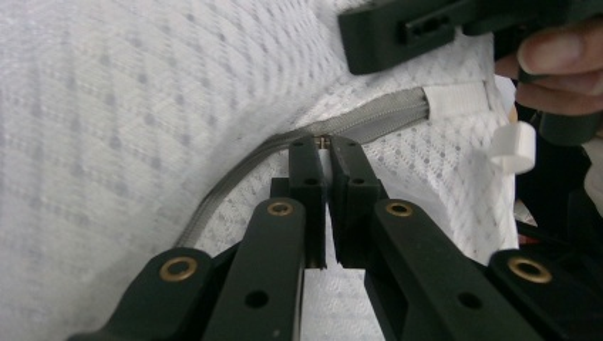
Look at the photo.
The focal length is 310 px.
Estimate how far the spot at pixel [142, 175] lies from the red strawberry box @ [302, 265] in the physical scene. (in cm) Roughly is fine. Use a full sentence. I can't see the red strawberry box here.
I'm trying to tell which is farther from the camera, the spot at pixel [582, 30] or the spot at pixel [420, 236]. Use a full sentence. Measured from the camera, the farther of the spot at pixel [582, 30] and the spot at pixel [420, 236] is the spot at pixel [582, 30].
Measured from the camera, is the spot at pixel [263, 279] farther than the spot at pixel [504, 24]? Write 1 for yes and 0 for no. 0
